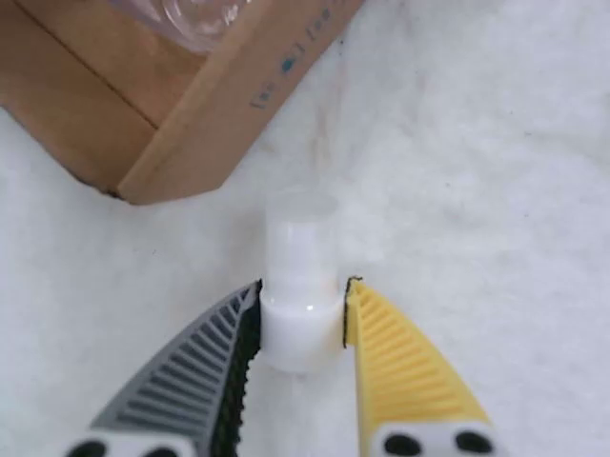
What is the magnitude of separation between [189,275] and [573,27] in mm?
148

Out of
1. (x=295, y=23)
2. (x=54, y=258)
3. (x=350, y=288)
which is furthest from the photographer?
(x=54, y=258)

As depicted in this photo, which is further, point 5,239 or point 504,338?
point 5,239

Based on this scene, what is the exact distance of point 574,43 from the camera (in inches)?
4.95

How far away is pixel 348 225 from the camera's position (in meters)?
0.146

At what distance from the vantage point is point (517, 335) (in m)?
0.138

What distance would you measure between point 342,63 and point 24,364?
0.583 ft

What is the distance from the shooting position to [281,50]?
0.109 m

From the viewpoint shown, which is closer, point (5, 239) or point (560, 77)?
point (560, 77)

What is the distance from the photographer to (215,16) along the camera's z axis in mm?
146

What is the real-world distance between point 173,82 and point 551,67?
12.2cm

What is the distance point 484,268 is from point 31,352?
7.17 inches

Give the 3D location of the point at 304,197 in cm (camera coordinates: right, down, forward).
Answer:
(0.0, -1.1, 14.3)

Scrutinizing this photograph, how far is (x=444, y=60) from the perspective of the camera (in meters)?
0.134

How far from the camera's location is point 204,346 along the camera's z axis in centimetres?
10.1

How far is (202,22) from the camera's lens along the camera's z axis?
0.147 m

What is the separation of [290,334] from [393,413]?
0.040 m

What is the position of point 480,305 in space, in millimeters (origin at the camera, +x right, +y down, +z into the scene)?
(57, 24, 140)

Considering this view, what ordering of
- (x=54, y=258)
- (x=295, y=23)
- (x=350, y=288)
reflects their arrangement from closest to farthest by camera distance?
(x=295, y=23)
(x=350, y=288)
(x=54, y=258)

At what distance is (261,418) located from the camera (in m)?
0.161

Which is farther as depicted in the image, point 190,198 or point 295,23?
point 190,198

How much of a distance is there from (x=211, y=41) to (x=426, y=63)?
0.072 meters

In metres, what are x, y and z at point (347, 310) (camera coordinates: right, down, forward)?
(0.012, 0.023, 0.123)
